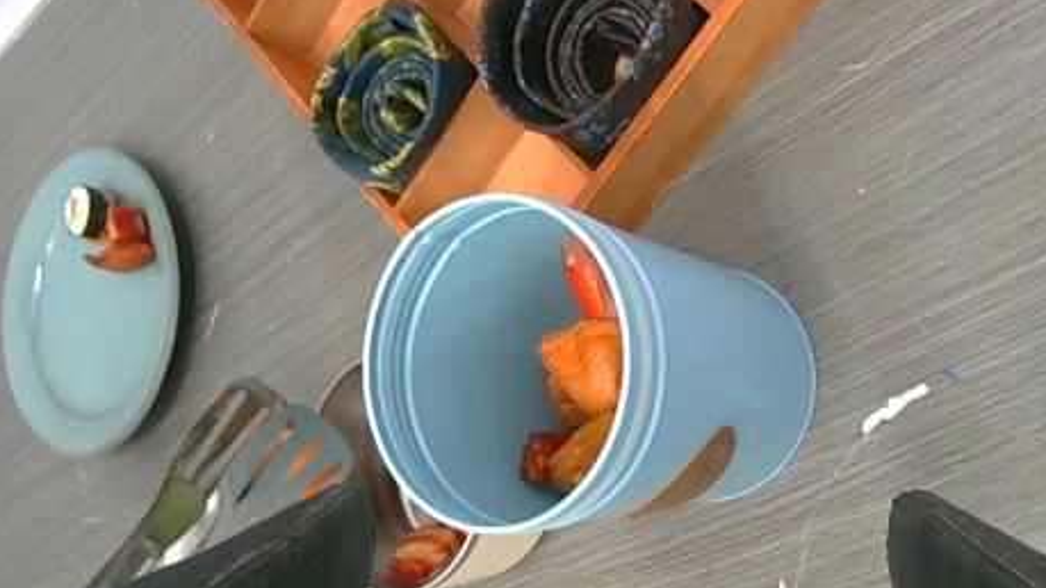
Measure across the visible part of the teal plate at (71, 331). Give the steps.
Physical size: about 21.7 cm
Opposite edges: (83, 457), (102, 150)
Apparent size = sqrt((102 - 83)^2 + (457 - 150)^2) = 308 px
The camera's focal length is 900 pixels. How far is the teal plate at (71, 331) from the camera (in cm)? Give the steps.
Depth = focal length * physical size / apparent size = 900 * 21.7 / 308 = 63.4 cm
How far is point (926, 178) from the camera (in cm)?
36.1
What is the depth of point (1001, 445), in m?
0.344
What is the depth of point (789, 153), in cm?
39.0
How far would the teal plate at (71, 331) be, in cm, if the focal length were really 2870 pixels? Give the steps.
Depth = focal length * physical size / apparent size = 2870 * 21.7 / 308 = 202.2 cm
